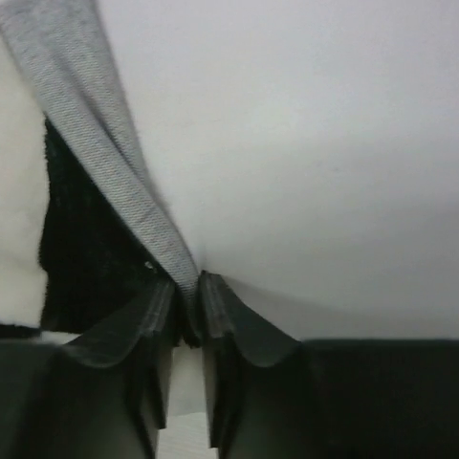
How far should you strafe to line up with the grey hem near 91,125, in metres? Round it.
left: 0.03
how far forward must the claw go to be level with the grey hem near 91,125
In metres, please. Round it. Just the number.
0.04
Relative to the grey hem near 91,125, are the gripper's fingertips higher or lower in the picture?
lower
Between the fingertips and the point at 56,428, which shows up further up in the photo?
the fingertips
